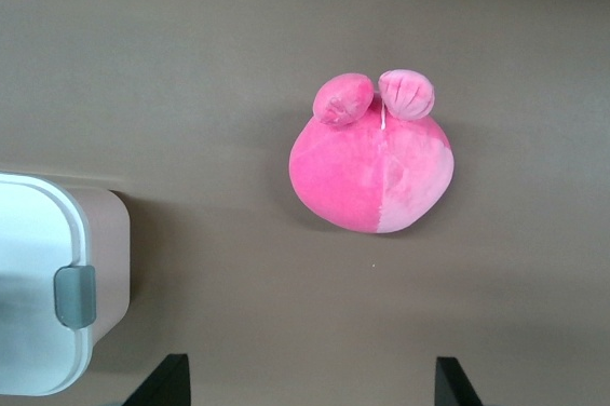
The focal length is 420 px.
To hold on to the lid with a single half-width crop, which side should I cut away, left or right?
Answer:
right
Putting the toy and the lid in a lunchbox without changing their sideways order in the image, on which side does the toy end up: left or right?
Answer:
right
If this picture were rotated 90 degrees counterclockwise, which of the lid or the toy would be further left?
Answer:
the toy
